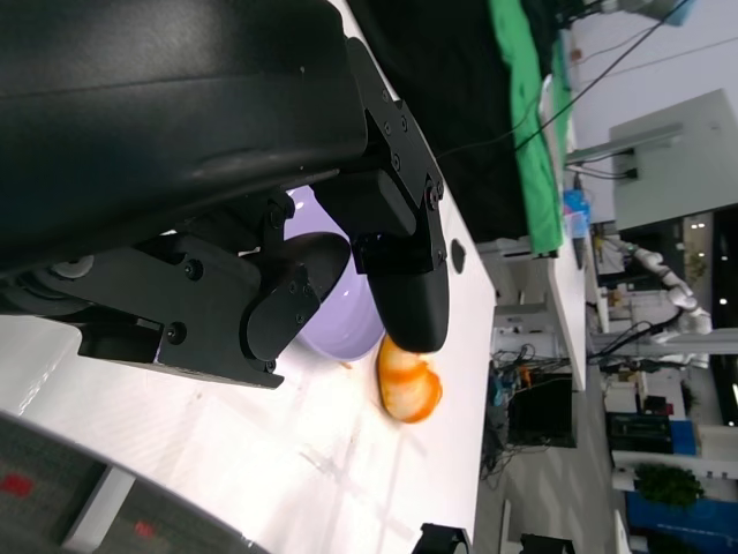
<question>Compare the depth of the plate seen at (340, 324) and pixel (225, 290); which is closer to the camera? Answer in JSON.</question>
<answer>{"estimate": "pixel (225, 290)"}</answer>
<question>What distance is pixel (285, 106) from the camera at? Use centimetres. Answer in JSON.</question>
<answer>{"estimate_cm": 7.3}</answer>
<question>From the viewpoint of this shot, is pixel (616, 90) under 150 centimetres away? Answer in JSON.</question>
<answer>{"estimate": false}</answer>
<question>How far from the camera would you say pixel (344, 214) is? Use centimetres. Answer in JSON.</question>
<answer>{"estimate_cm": 12.9}</answer>
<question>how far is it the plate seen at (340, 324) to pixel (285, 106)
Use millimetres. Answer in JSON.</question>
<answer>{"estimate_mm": 371}</answer>
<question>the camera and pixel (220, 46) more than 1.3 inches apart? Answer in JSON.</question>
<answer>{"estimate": true}</answer>
